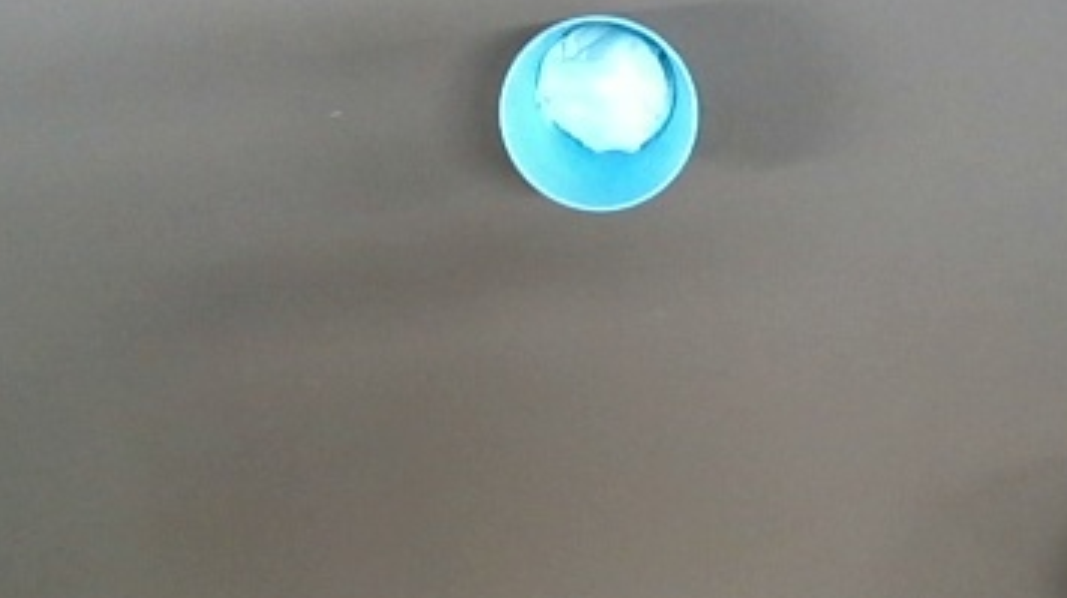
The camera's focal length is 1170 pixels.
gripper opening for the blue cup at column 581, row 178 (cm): 8.6
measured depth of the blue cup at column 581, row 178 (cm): 50.7
